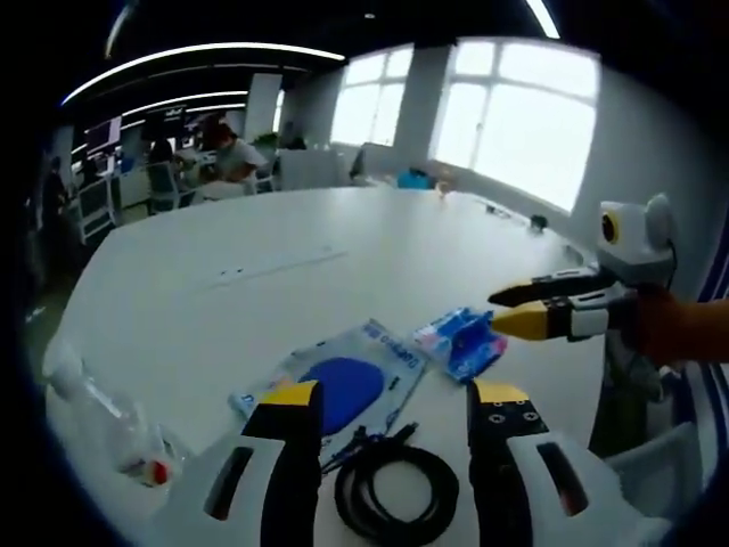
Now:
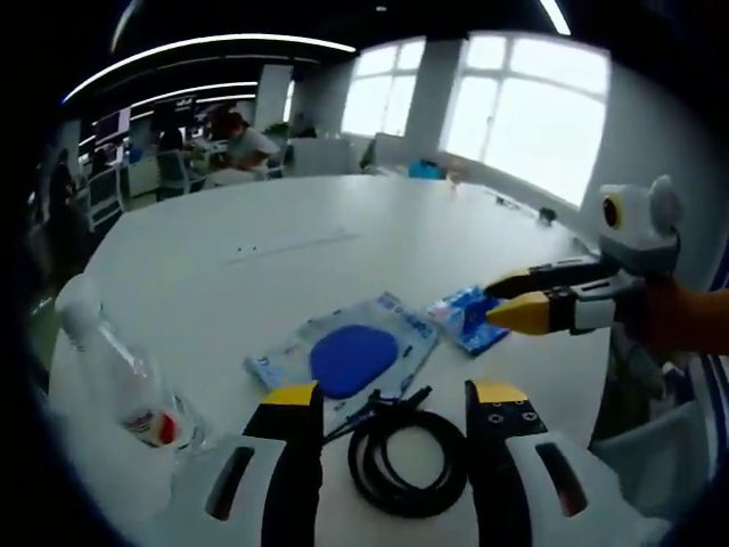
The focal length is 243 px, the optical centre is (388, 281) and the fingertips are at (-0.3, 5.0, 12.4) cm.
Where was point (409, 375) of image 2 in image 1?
[395, 410]
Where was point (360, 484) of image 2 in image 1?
[347, 517]
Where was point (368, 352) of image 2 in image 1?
[353, 385]
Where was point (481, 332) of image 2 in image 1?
[470, 358]
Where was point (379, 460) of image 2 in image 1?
[366, 495]
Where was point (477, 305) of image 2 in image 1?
[467, 330]
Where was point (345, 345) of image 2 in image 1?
[330, 378]
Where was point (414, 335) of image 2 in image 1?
[400, 365]
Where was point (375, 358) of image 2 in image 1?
[360, 391]
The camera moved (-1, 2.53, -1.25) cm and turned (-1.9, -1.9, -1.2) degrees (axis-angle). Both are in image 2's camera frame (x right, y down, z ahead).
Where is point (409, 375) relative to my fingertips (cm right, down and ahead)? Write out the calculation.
Match in image 1: (395, 410)
Lens distortion: too large to triangulate
Depth by eye ≈ 24.5 cm
Right of the camera ≈ 2.3 cm
Down from the camera ≈ 10.0 cm
Offset = (right, down, depth) - fingertips = (2.3, 10.0, 24.5) - (-0.3, 5.0, 12.4) = (2.6, 5.0, 12.1) cm
Between the fingers? no
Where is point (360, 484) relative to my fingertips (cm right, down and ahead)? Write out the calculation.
Match in image 1: (347, 517)
Lens distortion: too large to triangulate
Depth by eye ≈ 14.1 cm
Right of the camera ≈ -2.2 cm
Down from the camera ≈ 16.1 cm
Offset = (right, down, depth) - fingertips = (-2.2, 16.1, 14.1) - (-0.3, 5.0, 12.4) = (-1.9, 11.1, 1.7) cm
Between the fingers? no
